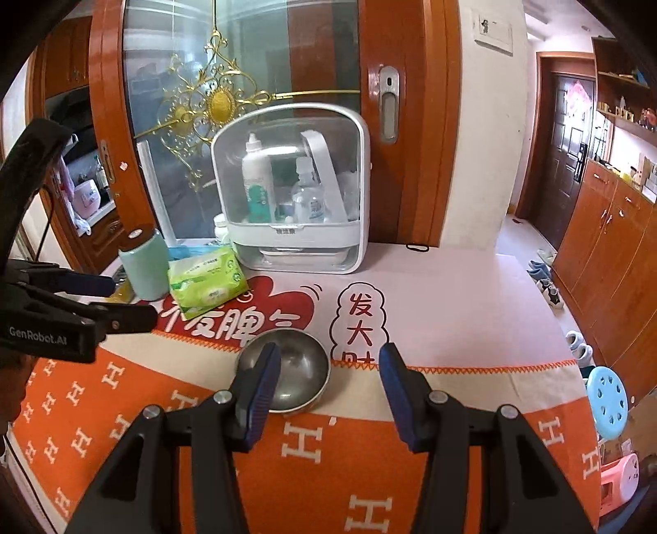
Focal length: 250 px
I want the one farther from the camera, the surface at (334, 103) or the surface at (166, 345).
the surface at (334, 103)
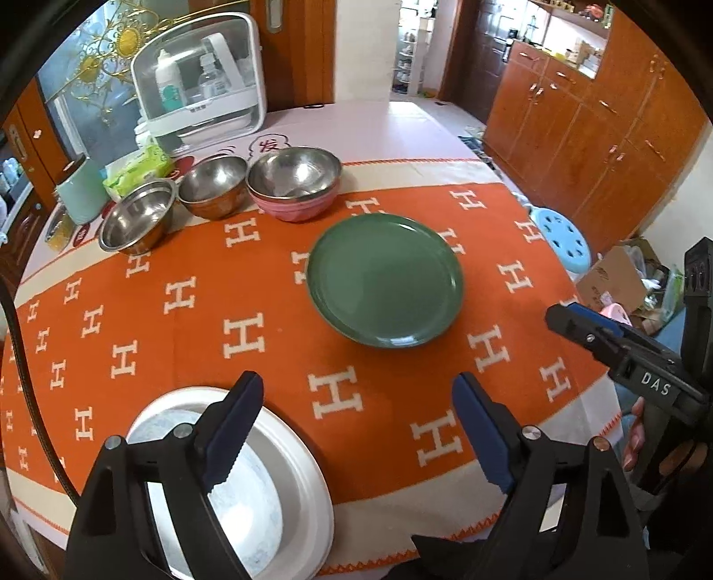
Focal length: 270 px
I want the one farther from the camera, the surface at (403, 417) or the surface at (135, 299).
the surface at (135, 299)
